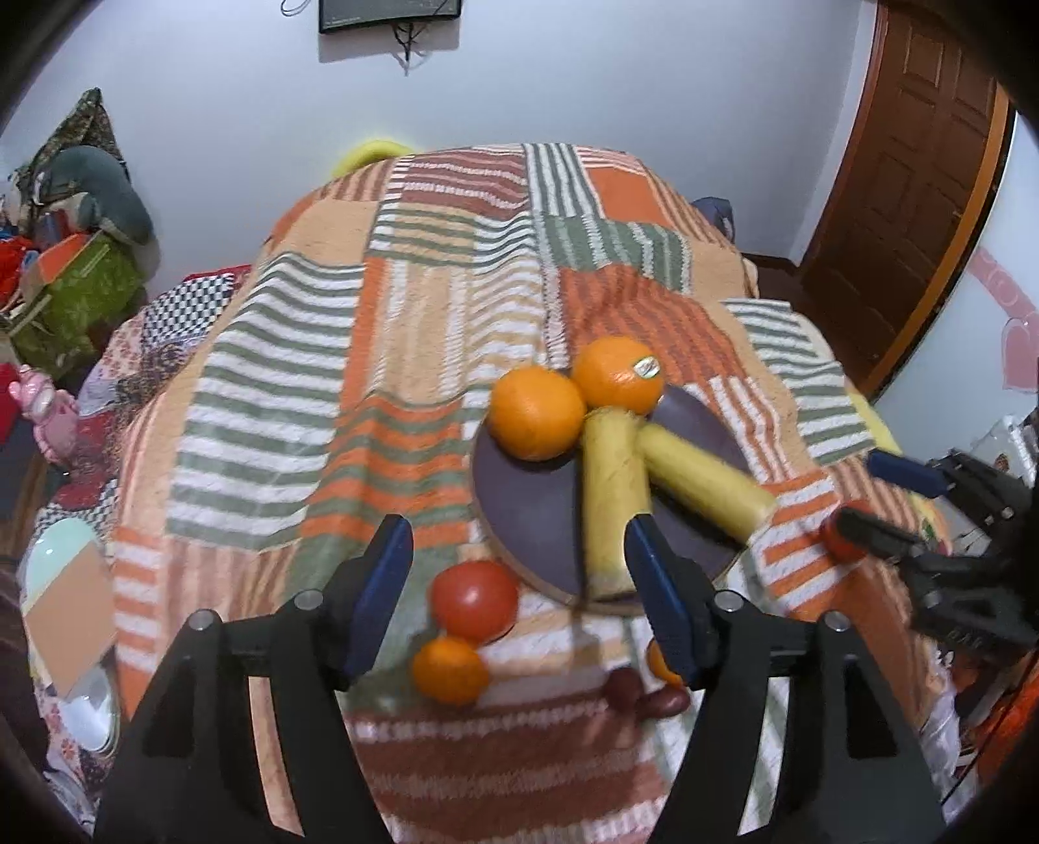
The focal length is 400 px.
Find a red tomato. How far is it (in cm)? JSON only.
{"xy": [474, 599], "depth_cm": 17.4}
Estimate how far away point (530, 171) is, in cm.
52.9
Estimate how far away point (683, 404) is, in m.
0.29
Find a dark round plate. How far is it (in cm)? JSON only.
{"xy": [528, 505], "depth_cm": 23.9}
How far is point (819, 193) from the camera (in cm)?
140.4
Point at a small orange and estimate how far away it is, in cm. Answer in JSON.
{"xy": [615, 371], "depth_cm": 25.7}
